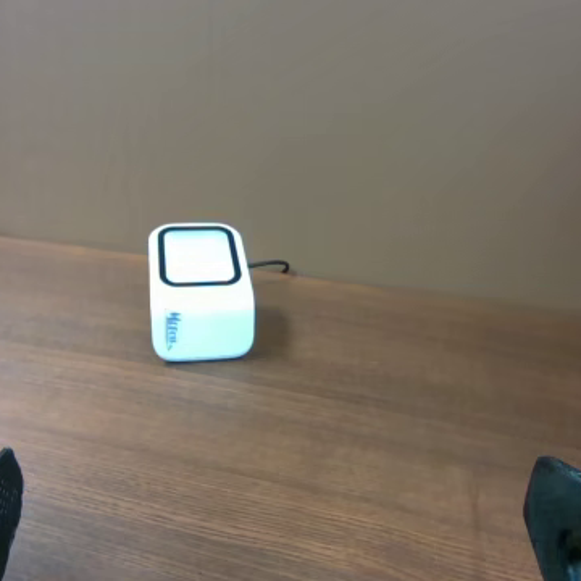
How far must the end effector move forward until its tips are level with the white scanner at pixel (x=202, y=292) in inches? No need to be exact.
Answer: 13
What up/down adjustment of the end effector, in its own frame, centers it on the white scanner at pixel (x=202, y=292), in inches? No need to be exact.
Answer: 5 down
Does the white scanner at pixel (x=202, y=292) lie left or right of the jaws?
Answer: left
